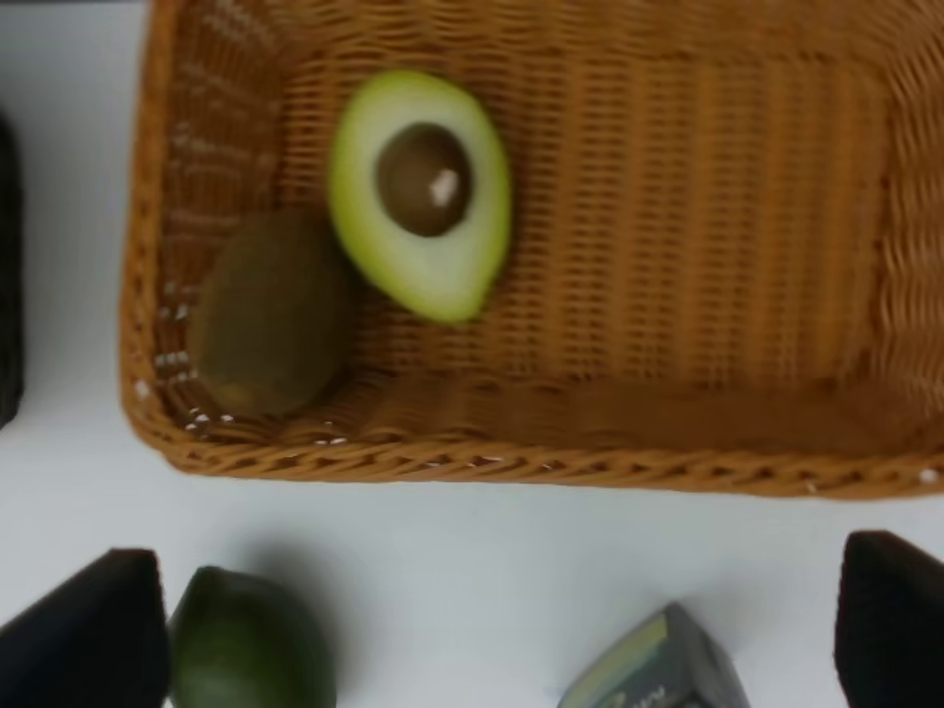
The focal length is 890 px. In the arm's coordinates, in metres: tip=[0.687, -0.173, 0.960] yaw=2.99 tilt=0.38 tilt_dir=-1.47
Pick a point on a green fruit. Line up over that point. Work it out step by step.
Green fruit: pixel (248, 651)
Spot straight below the gripper: (535, 450)
Gap right in the picture ≈ -0.097 m
Gap up in the picture ≈ -0.071 m
Picture right, in the arm's axes = (cos(yaw), sin(yaw)) = (cos(2.99), sin(2.99)) = (-0.989, 0.151)
Picture up, in the arm's axes = (-sin(yaw), cos(yaw)) = (-0.151, -0.989)
Move = gap right × picture right + gap up × picture up = -0.097 × (-0.989, 0.151) + (-0.071) × (-0.151, -0.989) = (0.107, 0.056) m
Goal = tip + move = (0.687, -0.173) + (0.107, 0.056) = (0.794, -0.117) m
Length of the move = √(0.107² + 0.056²) = 0.121 m
Already lined up (within 0.02 m)? 0.121 ≥ 0.02, so no
